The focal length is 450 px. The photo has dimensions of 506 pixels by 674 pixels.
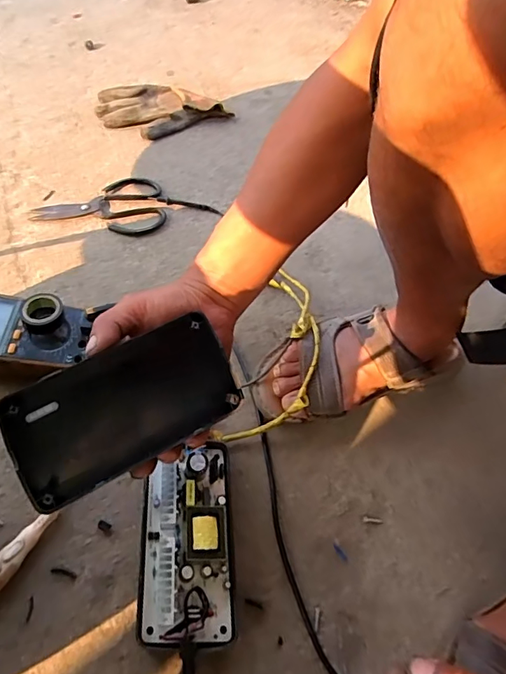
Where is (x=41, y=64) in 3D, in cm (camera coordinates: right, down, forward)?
(-43.9, -56.8, 82.1)

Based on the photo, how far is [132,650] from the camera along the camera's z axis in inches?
16.62

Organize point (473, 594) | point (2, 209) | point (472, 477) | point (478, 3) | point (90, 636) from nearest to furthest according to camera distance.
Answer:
point (478, 3) → point (90, 636) → point (473, 594) → point (472, 477) → point (2, 209)

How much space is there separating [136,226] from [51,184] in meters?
0.167

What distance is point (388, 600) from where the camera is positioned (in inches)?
19.10

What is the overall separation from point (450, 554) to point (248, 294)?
1.091 ft

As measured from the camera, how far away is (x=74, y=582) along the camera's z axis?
436 millimetres

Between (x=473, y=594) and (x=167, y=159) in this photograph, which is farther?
(x=167, y=159)

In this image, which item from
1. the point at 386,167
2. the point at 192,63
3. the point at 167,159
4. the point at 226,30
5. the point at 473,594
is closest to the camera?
the point at 386,167

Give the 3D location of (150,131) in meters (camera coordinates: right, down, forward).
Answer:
(-0.189, -0.379, 0.764)

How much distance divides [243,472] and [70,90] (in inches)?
30.54

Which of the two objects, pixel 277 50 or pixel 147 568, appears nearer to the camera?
pixel 147 568

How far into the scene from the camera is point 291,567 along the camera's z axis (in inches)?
18.98

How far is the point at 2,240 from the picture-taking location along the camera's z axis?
1.986 feet

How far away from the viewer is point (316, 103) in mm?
377

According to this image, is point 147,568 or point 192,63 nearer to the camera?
point 147,568

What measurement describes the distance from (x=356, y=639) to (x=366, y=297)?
387 mm

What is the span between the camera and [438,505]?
538mm

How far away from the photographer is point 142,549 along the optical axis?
0.454 meters

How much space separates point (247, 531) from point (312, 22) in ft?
3.774

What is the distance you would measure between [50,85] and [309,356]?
736 millimetres

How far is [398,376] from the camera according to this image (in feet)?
1.753

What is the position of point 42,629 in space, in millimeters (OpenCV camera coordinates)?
(-188, 250, 414)
